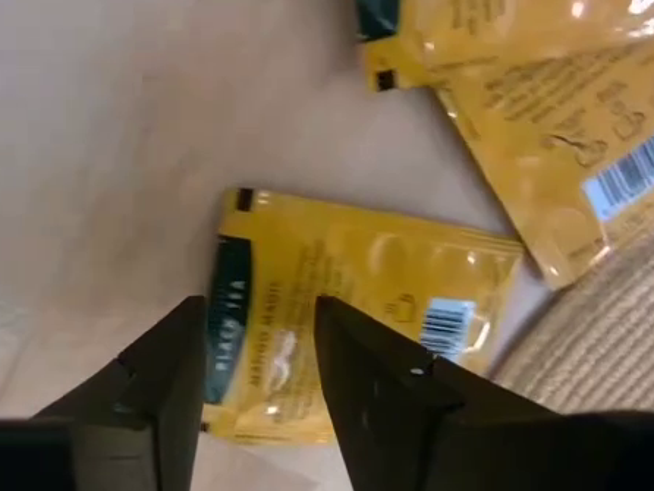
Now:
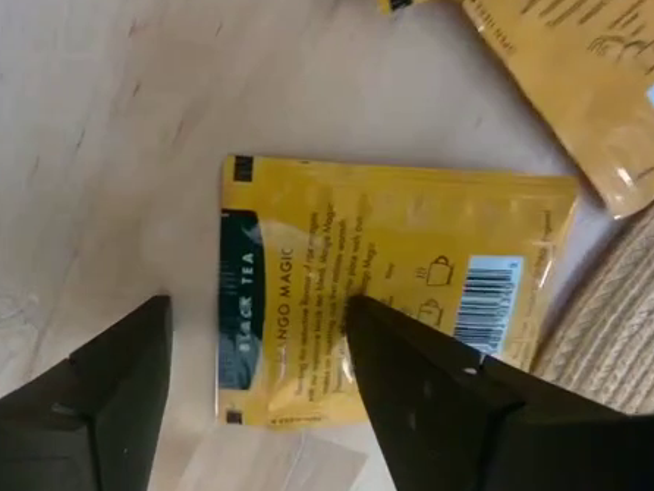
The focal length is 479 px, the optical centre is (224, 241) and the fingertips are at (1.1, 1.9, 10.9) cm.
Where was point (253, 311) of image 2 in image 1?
[235, 333]
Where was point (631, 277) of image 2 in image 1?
[557, 340]
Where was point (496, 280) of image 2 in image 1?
[450, 321]
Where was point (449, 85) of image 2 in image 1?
[424, 158]
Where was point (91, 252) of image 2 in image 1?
[82, 271]
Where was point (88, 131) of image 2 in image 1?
[98, 156]
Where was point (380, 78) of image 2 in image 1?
[366, 144]
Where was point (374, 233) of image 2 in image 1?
[354, 270]
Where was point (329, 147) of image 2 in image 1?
[321, 190]
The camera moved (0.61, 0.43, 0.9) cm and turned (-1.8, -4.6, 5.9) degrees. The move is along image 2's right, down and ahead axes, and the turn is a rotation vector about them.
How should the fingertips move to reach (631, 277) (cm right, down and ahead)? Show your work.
In image 1: (557, 340)
Lens distortion: small
Corrected for the turn = (557, 340) rotated by (1.8, 4.6, -5.9) degrees = (624, 291)
Disparity in y = 291 - 277 = 14 px
Pixels from centre = 291 - 241 = 50 px
Depth = (focal length * move down - pixels from centre * move ahead) / disparity = (479 * 0.43 - 50 * 0.9) / 14 = (205.97 - 45) / 14 = 160.97 / 14 = 11.5 cm
Right of the camera = (x - centre x) * depth / focal length = (631 - 224) * 11.5 / 479 = 9.8 cm
Down from the camera = (y - centre y) * depth / focal length = (277 - 241) * 11.5 / 479 = 0.9 cm
From the fingertips = (right, down, depth) - fingertips = (9.8, 0.9, 11.5) - (1.1, 1.9, 10.9) = (8.7, -1.0, 0.6) cm
Between the fingers? no
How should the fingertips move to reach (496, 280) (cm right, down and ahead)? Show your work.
In image 1: (450, 321)
Lens distortion: small
Corrected for the turn = (450, 321) rotated by (1.8, 4.6, -5.9) degrees = (505, 282)
Disparity in x = 505 - 496 = 9 px, too small to triangulate
Depth by eye ~ 10.5 cm
Right of the camera = (x - centre x) * depth / focal length = (496 - 224) * 10.5 / 479 = 6.0 cm
Down from the camera = (y - centre y) * depth / focal length = (280 - 241) * 10.5 / 479 = 0.9 cm
From the fingertips = (right, down, depth) - fingertips = (6.0, 0.9, 10.5) - (1.1, 1.9, 10.9) = (4.9, -1.0, -0.4) cm
Between the fingers? maybe
